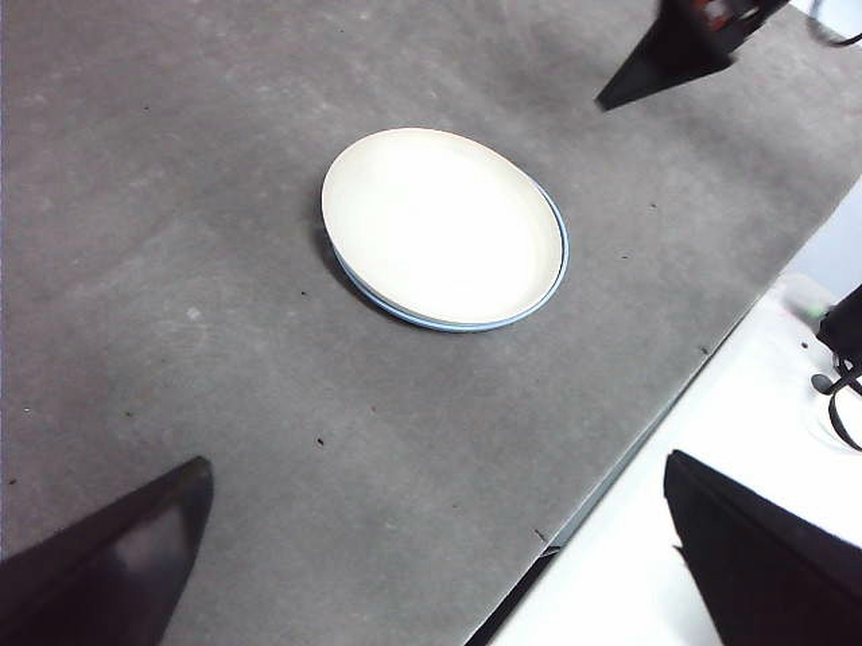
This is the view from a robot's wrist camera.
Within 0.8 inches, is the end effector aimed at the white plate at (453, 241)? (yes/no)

no

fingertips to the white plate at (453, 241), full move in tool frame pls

right: 0.4 inches / down: 1.7 inches / forward: 15.8 inches

